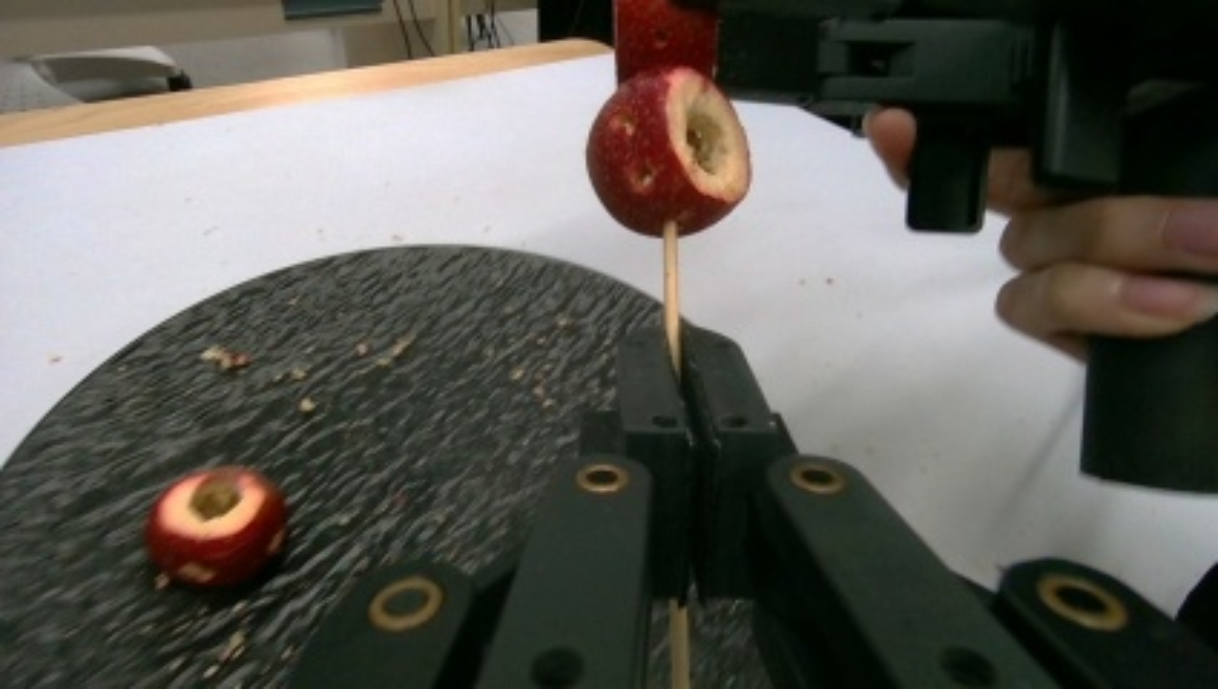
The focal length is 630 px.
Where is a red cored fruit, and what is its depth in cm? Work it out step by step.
Pixel: (216, 521)
Edges: (215, 469), (215, 584)
Span in the image = 584 - 469 = 115 px
Actual span ≈ 2.7 cm
Depth = focal length · actual span / span in the image = 630 · 2.7 / 115 = 14.8 cm
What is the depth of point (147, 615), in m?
0.141
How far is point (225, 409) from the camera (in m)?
0.187
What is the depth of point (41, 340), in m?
0.215
